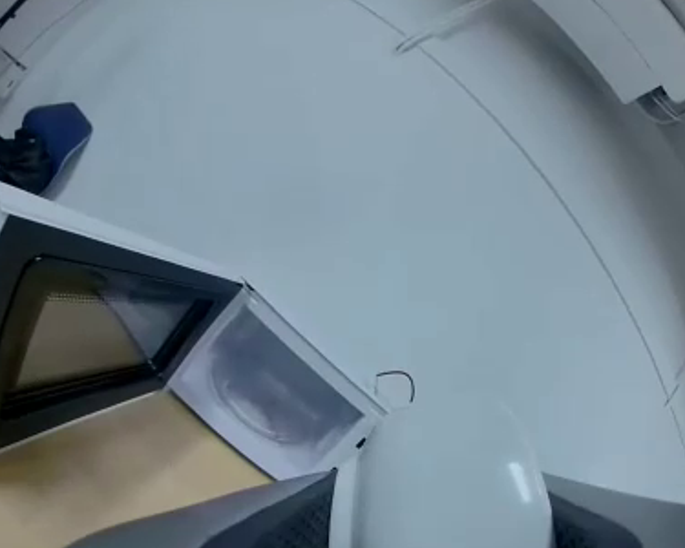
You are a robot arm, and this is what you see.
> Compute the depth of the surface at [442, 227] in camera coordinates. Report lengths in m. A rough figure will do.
about 1.00 m
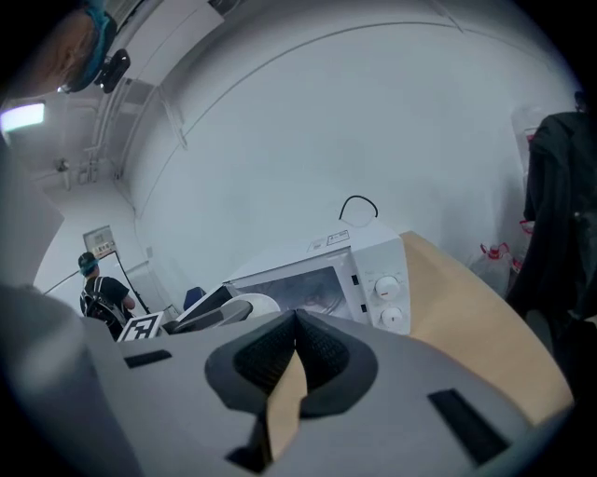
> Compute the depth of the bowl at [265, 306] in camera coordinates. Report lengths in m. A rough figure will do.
about 0.20 m
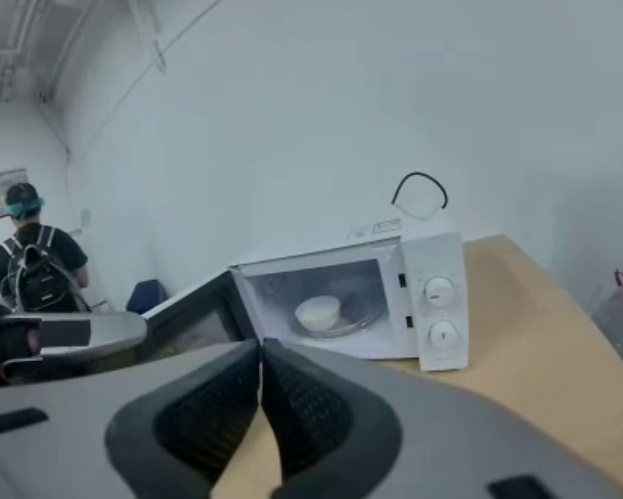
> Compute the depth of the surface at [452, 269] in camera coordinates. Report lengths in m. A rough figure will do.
about 0.30 m
